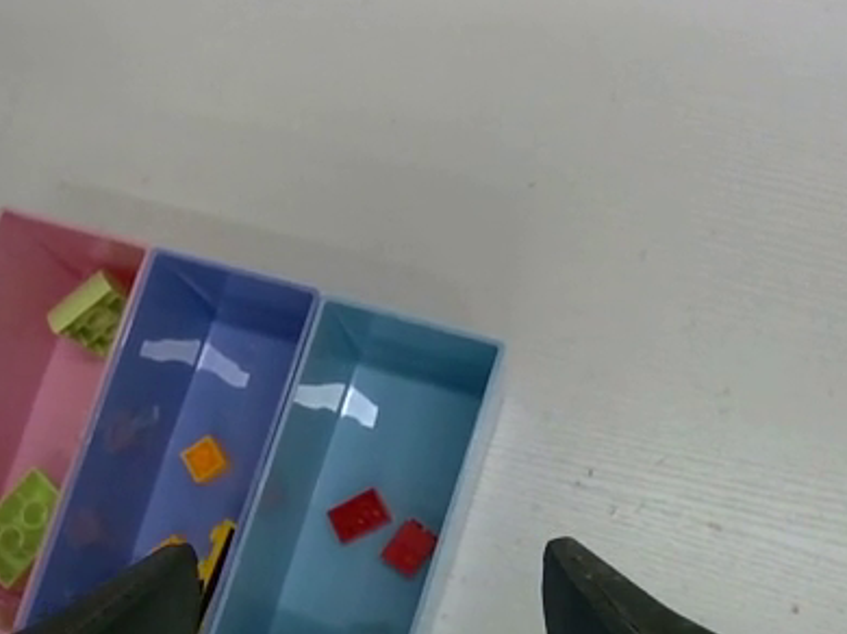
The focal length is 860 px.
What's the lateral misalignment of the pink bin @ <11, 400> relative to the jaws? 174 millimeters left.
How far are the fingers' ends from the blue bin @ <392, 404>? 244 millimeters.
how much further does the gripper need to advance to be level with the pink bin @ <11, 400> 193 millimeters.
